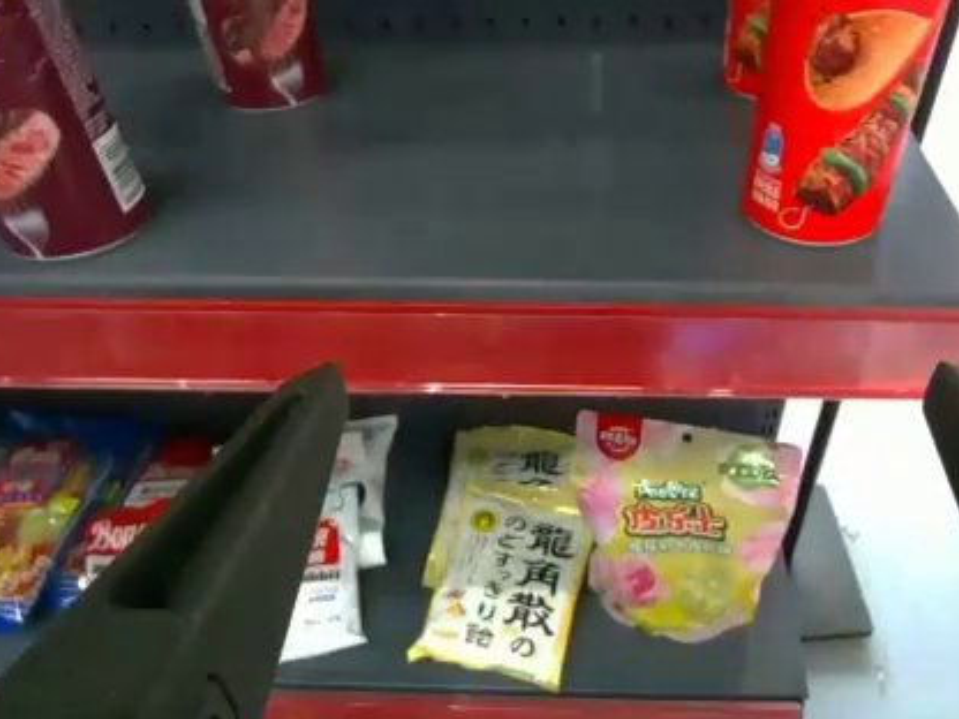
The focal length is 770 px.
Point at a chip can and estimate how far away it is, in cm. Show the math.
Pixel: (849, 47)
Edge pixels: (758, 105), (908, 127)
Apparent size = √((908 − 758)² + (127 − 105)²) = 152 px
Physical size ≈ 6.0 cm
Depth = focal length × physical size / apparent size = 770 × 6.0 / 152 = 30.4 cm
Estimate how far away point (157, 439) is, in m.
0.813
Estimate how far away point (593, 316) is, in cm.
31.5
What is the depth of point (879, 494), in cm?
143.5
